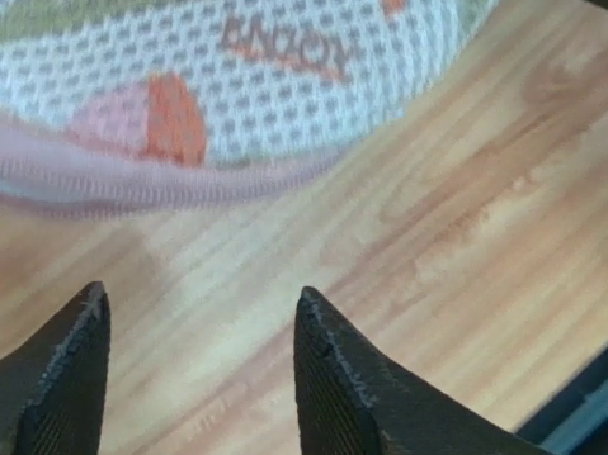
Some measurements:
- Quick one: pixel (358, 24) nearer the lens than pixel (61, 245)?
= yes
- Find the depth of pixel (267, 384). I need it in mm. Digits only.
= 212
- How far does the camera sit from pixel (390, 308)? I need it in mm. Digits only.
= 224
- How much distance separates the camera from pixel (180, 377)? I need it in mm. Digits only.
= 203
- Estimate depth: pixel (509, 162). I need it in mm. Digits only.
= 236
